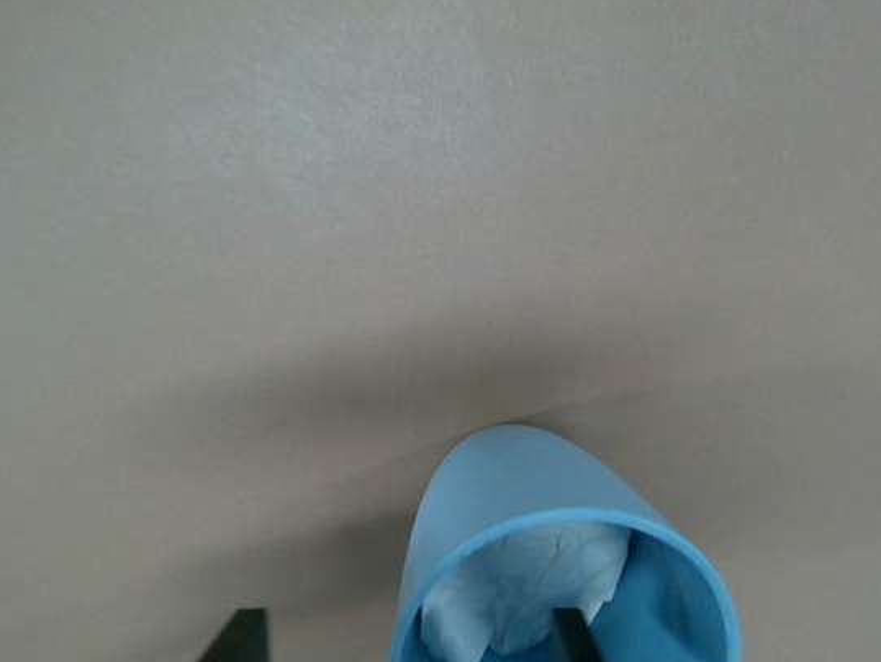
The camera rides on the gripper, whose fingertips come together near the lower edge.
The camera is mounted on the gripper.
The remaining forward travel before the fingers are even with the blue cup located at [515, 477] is 0.006m.
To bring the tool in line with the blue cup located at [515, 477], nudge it right.
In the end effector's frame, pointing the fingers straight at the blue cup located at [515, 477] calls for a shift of 0.028m to the right and 0.040m up.
